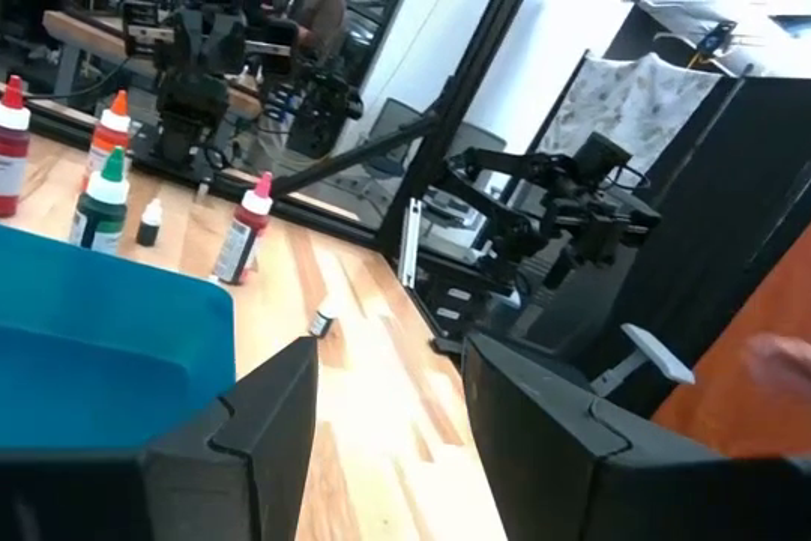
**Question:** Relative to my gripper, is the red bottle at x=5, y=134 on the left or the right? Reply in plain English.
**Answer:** Left, judging by the image.

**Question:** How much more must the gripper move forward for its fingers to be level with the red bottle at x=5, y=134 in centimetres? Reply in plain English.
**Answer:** Something like 31.9 centimeters.

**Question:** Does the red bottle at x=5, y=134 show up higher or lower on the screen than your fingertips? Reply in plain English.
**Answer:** The red bottle at x=5, y=134 is higher in the shot.

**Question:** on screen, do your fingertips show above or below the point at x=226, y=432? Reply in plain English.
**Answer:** The fingertips appear above the point at x=226, y=432 in the image.

